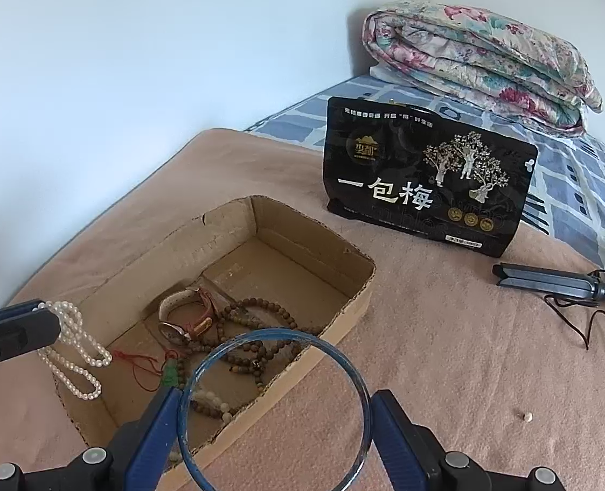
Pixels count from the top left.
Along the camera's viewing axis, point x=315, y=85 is 0.848 meters out.
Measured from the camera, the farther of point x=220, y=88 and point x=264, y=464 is point x=220, y=88.
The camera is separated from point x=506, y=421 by 0.220 meters.
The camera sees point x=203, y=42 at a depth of 0.502 meters.
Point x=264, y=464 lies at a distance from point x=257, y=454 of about 0.010 meters.
